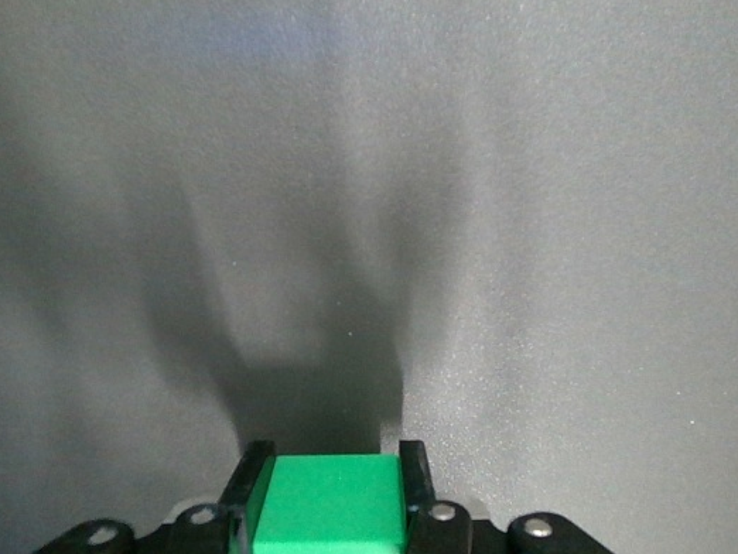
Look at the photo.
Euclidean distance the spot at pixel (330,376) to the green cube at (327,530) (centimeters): 5
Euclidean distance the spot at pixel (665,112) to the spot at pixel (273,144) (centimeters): 10
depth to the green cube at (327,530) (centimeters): 12
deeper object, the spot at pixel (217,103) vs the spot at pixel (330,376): spot at pixel (330,376)
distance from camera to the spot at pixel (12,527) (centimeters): 18
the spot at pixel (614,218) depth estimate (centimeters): 15
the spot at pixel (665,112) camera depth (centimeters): 15
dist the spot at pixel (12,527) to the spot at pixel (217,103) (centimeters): 15
